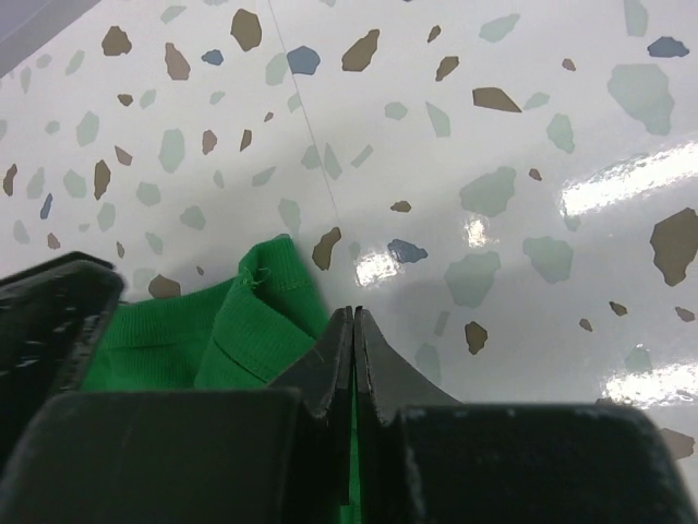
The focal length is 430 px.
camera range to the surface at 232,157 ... 19.6 cm.
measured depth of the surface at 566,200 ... 15.1 cm.
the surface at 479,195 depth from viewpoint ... 16.1 cm.
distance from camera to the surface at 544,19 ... 14.8 cm.
